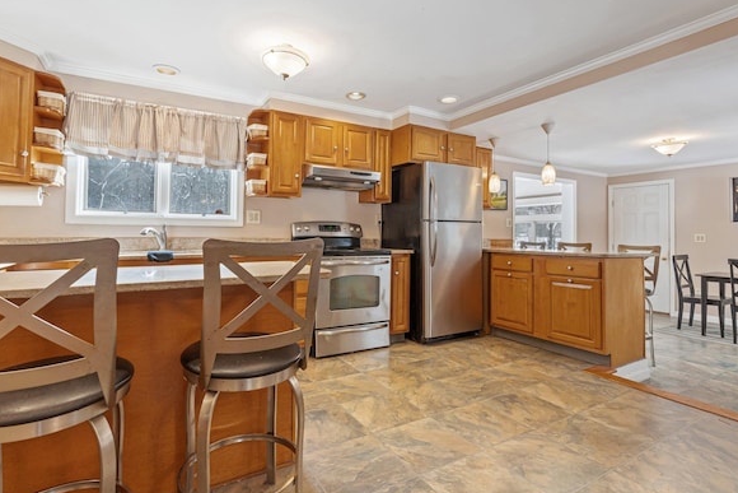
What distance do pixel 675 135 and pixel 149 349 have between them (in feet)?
17.7

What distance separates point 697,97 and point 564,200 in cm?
335

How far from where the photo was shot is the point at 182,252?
10.5ft

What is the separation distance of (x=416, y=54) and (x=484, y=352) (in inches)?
101

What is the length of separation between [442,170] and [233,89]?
2.11 metres

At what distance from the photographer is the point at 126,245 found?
10.6ft

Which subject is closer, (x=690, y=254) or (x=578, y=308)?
(x=578, y=308)

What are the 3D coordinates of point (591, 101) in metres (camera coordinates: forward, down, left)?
(3.28, -1.22, -1.87)

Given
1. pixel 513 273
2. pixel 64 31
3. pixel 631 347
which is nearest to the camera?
pixel 64 31

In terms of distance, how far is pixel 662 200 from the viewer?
6.09 metres

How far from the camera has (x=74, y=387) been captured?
0.99 m

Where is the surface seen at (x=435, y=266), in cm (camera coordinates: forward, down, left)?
(383, 20, -66)

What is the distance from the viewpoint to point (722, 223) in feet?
17.9

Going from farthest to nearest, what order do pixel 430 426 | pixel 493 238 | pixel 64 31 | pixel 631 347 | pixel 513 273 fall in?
pixel 493 238 > pixel 513 273 > pixel 631 347 > pixel 64 31 > pixel 430 426

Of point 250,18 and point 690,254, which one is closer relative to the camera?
point 250,18

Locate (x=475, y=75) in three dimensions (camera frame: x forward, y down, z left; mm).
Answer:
(3154, -1386, -862)

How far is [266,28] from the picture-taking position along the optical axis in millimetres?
2467

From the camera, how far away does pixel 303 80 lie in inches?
129

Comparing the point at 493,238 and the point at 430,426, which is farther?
the point at 493,238

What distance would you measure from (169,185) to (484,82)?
9.50 ft

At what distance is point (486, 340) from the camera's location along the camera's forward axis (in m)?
3.97

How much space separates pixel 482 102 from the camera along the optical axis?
3.73 m

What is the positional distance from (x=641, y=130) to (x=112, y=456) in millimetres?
5110
